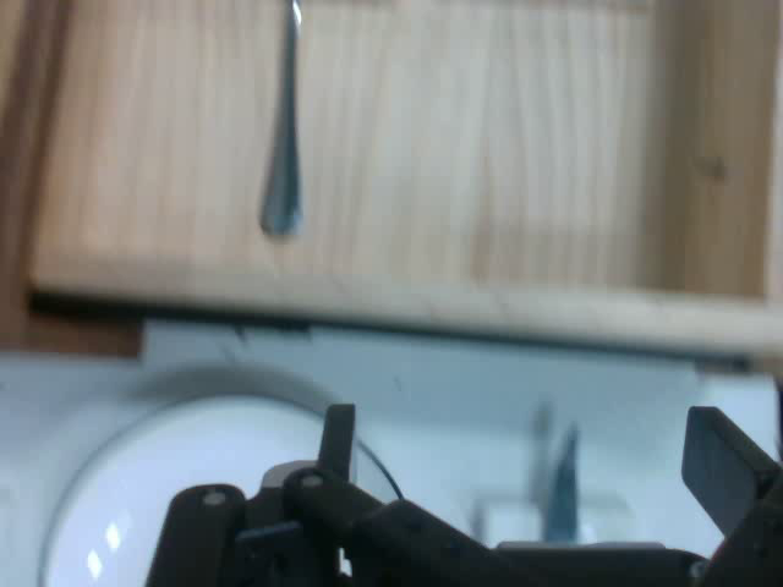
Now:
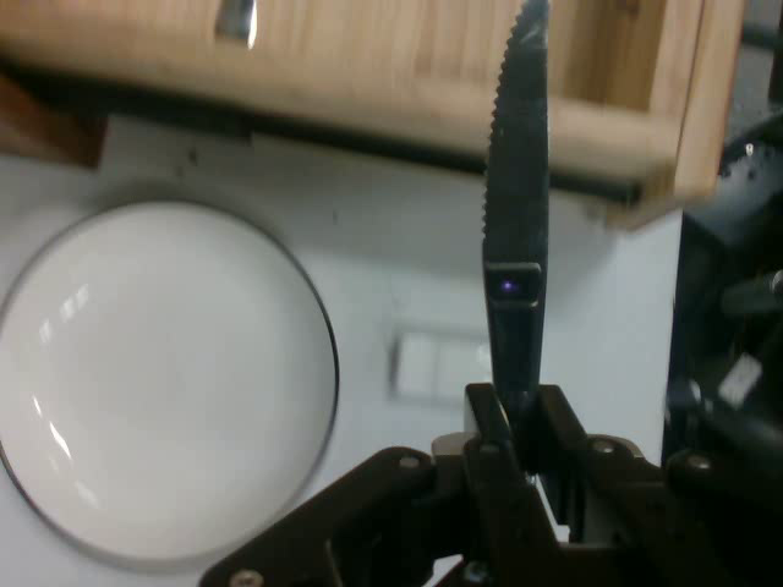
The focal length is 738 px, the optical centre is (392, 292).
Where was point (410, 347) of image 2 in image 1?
[501, 517]
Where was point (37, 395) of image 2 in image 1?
out of view
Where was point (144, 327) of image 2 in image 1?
hidden
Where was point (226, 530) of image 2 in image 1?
out of view
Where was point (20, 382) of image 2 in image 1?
out of view
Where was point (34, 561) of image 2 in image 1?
out of view
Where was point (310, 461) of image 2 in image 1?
out of view
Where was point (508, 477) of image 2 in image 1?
on the gripper
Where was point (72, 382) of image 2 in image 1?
out of view
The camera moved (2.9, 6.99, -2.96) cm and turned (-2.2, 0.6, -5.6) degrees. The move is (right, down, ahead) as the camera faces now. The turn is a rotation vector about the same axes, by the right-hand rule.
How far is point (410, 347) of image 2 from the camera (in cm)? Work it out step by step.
In image 1: (501, 517)
Lens distortion: small
With the camera's turn undone = (501, 517) rotated by (2.2, -0.6, 5.6) degrees = (471, 495)
Parallax in y = 495 - 347 = 148 px
Pixels from centre = 495 - 292 = 203 px
Depth = (focal length × move down - pixels from centre × move ahead) / parallax = (738 × 6.99 - 203 × (-2.96)) / 148 = (5158.62 - (-600.88)) / 148 = 5759.5 / 148 = 38.9 cm
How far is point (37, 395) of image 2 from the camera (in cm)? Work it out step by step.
In image 1: out of view, so can't triangulate
Estimated depth ≈ 39.2 cm
